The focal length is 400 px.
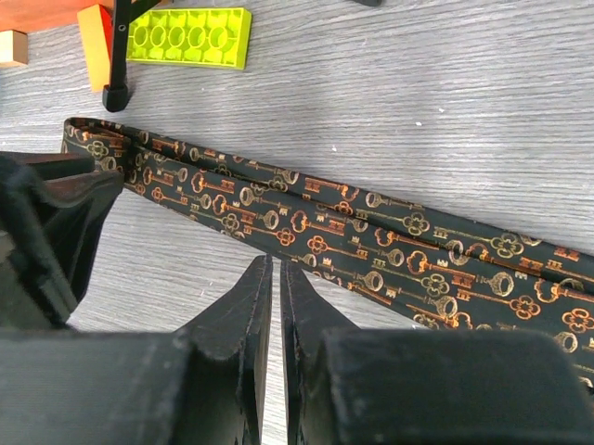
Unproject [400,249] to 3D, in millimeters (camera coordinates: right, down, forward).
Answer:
(51, 14, 201)

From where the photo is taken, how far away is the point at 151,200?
0.891 ft

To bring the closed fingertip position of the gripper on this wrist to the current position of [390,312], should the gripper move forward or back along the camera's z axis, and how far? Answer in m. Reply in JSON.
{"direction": "forward", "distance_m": 0.065}

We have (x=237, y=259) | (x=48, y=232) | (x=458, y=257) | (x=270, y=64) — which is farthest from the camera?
(x=237, y=259)

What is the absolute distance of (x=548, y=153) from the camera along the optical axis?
0.18m

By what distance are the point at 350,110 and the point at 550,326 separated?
13.7 cm

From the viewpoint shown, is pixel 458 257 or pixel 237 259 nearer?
pixel 458 257

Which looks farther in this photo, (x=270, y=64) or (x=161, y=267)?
(x=161, y=267)

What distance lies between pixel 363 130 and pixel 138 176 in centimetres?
16.0

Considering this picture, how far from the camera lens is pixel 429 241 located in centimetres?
19.7

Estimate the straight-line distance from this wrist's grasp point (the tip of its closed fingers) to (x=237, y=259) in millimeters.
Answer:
110

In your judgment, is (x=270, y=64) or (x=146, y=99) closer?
(x=270, y=64)

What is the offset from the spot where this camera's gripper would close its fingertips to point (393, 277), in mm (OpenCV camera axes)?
(57, 10, 54)

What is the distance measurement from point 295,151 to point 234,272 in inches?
3.41

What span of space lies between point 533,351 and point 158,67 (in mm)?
288

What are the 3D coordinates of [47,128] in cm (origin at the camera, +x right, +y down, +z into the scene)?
(-21.3, -8.0, 33.2)

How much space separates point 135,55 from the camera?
10.58 inches

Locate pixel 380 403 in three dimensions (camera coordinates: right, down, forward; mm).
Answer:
(6, 14, 31)

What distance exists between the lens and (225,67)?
23.4 centimetres

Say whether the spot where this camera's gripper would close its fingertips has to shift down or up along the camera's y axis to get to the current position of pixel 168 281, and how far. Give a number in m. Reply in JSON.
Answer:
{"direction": "down", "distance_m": 0.025}

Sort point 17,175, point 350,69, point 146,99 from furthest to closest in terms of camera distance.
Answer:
point 146,99 > point 350,69 > point 17,175

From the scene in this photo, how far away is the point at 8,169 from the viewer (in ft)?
0.38

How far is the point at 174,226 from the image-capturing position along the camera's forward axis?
10.90 inches

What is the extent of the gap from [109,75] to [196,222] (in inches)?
4.48

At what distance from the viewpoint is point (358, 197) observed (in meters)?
0.21

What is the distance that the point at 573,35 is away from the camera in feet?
0.56

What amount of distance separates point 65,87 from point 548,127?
336 millimetres
